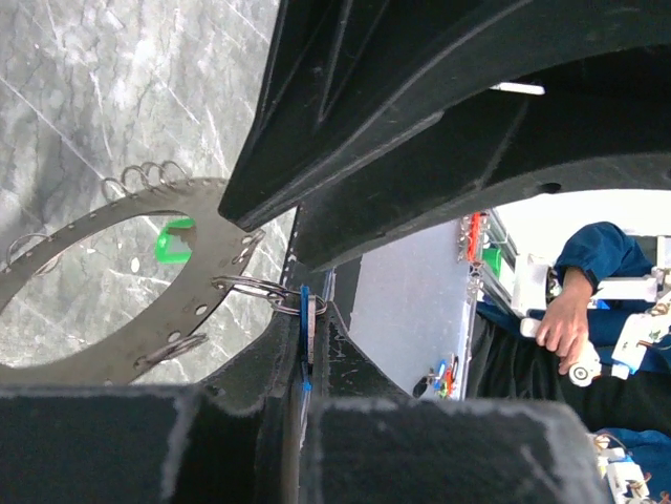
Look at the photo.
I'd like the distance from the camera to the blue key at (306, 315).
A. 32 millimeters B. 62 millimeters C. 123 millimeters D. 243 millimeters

C

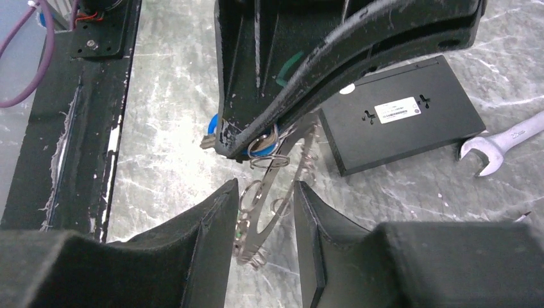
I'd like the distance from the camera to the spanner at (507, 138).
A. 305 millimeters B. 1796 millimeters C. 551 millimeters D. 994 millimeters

A

